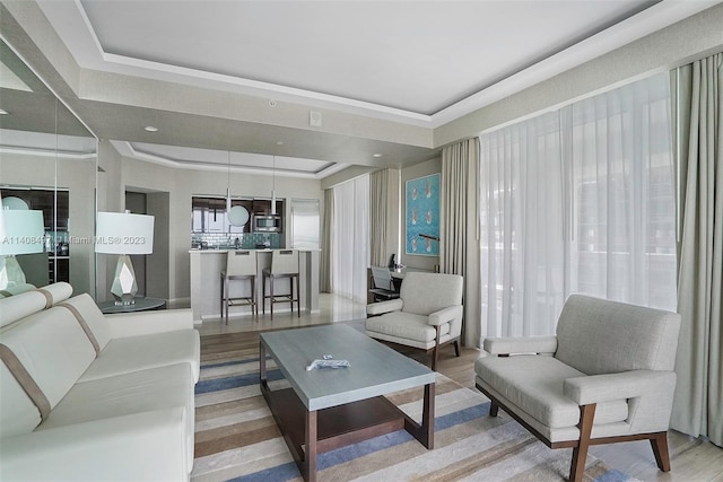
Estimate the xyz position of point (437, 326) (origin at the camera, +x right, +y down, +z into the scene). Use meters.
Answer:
(0.69, 0.78, 3.17)

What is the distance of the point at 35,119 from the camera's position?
8.05 ft

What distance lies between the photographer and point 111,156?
4.91 meters

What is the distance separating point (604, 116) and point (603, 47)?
507 mm

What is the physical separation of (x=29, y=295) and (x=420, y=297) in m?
3.12

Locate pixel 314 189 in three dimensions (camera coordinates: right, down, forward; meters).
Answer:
(-1.09, -1.21, 8.09)

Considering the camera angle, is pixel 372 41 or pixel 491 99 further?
pixel 491 99

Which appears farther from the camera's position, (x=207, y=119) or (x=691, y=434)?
(x=207, y=119)

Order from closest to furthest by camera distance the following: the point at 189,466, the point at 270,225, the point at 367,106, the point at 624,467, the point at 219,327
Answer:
the point at 189,466, the point at 624,467, the point at 367,106, the point at 219,327, the point at 270,225

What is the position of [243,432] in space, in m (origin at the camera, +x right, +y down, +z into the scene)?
(-0.73, 1.18, 2.13)

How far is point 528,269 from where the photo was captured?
3.40 m

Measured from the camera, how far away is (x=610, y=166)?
8.94 feet

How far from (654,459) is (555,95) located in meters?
2.68

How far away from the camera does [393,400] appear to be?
2580 mm

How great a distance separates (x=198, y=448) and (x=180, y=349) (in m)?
0.66

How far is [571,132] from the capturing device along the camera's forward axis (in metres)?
3.02

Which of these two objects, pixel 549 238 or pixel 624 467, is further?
pixel 549 238

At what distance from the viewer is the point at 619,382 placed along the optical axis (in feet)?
5.52

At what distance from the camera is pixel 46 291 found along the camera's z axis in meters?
2.09

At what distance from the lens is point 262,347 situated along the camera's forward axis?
2730mm

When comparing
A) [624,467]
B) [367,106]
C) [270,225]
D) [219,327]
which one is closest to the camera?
[624,467]

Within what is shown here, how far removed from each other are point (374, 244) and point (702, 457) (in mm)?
4633

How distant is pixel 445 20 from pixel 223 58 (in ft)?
5.88
